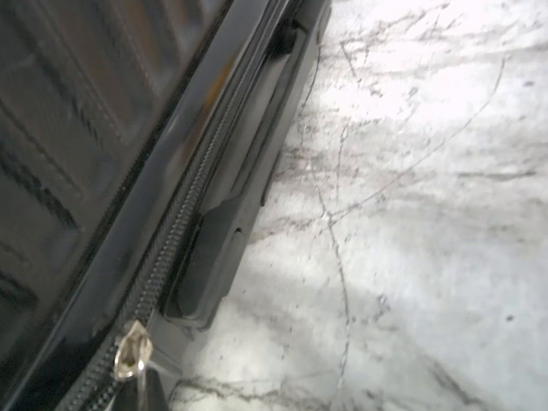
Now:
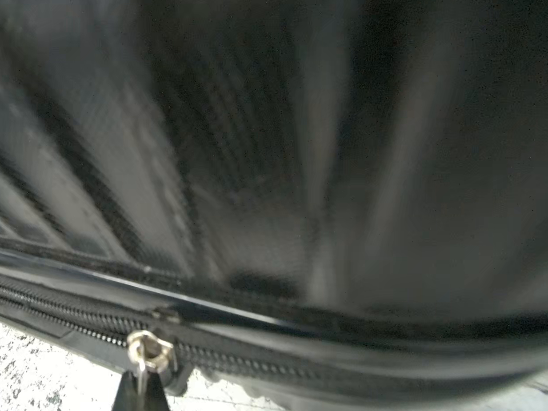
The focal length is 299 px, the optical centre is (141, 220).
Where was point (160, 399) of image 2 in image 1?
on the gripper
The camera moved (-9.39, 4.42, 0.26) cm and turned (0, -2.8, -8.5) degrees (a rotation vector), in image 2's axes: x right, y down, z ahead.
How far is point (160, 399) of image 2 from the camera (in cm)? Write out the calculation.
Match in image 1: it moves with the camera, so can't triangulate
Estimated depth: about 7.9 cm
